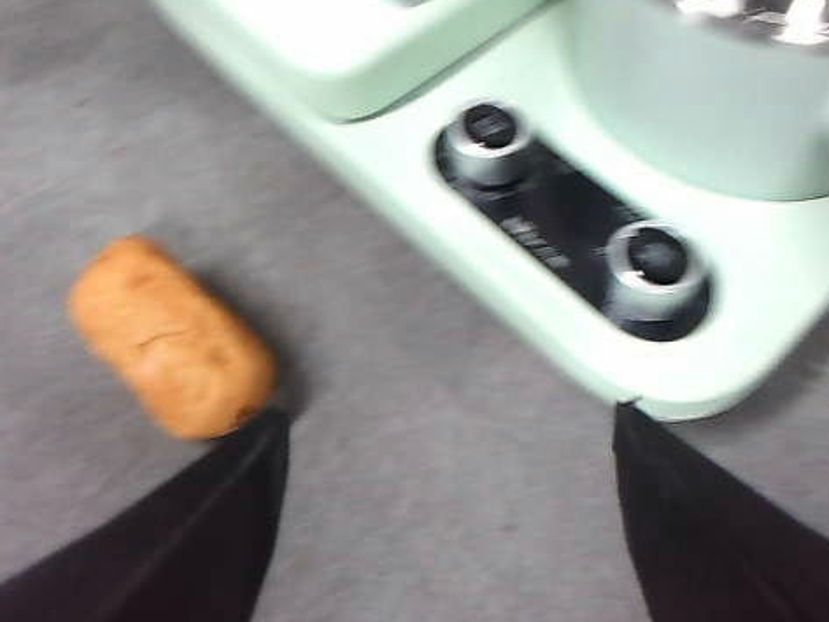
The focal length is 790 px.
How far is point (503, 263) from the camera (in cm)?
30.5
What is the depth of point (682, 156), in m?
0.318
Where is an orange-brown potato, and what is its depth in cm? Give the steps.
Location: (169, 333)
Endpoints: (123, 382), (216, 298)
Apparent size = √((216 - 123)² + (382 - 298)²) = 125 px
True size ≈ 4.5 cm
Depth = focal length × true size / apparent size = 790 × 4.5 / 125 = 28.4 cm
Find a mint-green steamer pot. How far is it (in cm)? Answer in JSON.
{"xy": [751, 35], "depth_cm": 26.4}
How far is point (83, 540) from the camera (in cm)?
8.3
